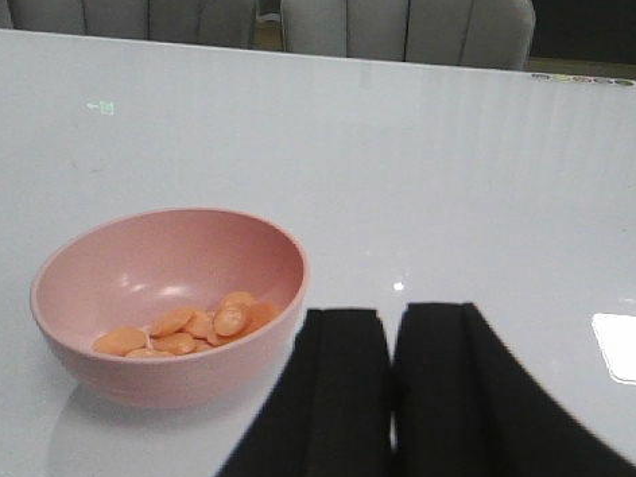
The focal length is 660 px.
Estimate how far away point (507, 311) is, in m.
0.424
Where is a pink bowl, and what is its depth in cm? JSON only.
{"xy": [144, 264], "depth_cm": 38.5}
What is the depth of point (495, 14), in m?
1.194
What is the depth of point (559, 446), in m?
0.079
